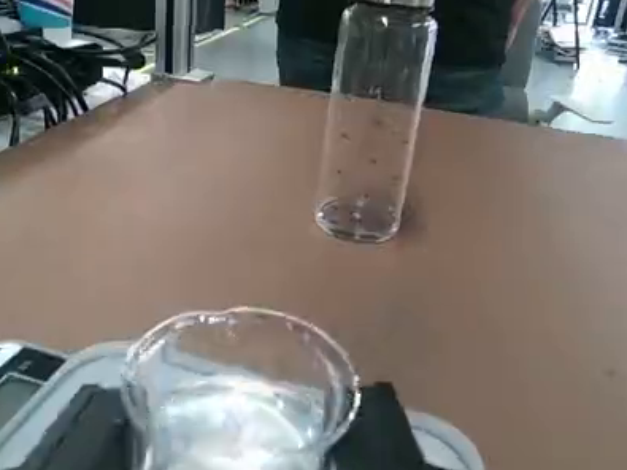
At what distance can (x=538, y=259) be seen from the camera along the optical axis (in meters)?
0.418

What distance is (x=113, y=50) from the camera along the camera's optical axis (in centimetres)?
70.6

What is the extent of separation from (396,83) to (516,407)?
0.635ft

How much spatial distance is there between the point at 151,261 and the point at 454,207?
0.244m

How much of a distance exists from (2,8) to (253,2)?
536.2 cm

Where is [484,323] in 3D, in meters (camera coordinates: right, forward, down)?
(0.093, 0.342, 0.048)

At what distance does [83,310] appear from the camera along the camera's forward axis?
0.307m

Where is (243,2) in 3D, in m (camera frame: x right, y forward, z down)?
(-0.659, 5.636, -2.183)

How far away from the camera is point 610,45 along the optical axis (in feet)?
20.834

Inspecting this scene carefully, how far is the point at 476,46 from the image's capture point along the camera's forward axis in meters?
0.908

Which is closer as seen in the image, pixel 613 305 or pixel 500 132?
pixel 613 305

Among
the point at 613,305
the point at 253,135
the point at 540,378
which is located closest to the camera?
the point at 540,378

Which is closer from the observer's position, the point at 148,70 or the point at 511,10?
the point at 148,70

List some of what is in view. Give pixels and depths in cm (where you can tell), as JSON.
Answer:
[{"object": "table", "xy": [591, 281], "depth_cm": 39.9}, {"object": "measuring cup", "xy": [235, 434]}]

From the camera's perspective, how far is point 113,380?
0.701 feet

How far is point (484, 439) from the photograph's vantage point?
262 millimetres

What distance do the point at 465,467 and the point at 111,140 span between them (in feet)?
1.436

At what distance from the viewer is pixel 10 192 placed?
41.9cm
